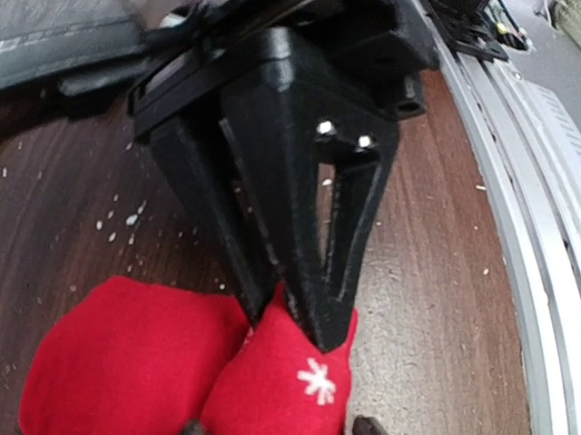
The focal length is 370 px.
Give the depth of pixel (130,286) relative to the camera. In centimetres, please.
around 13.0 cm

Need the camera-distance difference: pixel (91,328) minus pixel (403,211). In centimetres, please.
around -6.7 cm

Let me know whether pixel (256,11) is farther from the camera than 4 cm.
yes

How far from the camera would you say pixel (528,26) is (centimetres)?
around 43.0 cm

